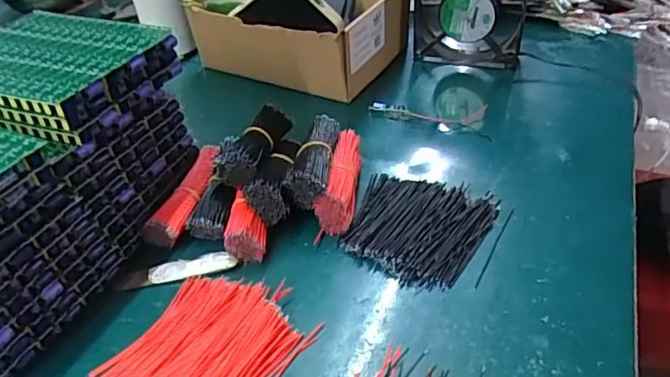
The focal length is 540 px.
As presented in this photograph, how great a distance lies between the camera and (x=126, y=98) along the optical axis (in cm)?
39.3

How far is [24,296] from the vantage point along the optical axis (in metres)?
0.34

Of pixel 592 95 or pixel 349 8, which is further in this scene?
pixel 349 8

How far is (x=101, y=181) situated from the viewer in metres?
0.39

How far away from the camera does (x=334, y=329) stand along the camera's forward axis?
0.36 meters

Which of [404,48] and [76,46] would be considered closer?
[76,46]

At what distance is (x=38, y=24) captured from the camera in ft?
1.43

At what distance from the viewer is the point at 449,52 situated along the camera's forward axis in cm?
64.0

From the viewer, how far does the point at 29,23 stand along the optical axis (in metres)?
0.44

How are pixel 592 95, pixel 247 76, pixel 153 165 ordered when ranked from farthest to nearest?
pixel 247 76 → pixel 592 95 → pixel 153 165

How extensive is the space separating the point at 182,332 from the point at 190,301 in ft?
0.10

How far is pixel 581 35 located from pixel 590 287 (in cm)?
40.7

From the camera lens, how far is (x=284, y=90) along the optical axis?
625mm

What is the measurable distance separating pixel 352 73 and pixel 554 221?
0.860ft

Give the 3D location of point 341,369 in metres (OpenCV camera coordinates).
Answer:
(0.004, 0.112, 0.332)

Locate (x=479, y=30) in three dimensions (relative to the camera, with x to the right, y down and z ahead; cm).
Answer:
(16.0, -17.6, 59.4)

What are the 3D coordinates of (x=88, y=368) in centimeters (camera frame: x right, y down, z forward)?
(-15.9, 11.6, 34.7)

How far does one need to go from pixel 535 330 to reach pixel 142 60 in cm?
32.7

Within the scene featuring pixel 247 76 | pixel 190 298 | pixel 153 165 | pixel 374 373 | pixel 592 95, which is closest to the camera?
pixel 374 373

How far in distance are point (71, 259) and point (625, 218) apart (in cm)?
40.8

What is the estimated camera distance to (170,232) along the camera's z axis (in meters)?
0.42

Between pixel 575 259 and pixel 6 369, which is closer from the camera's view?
pixel 6 369
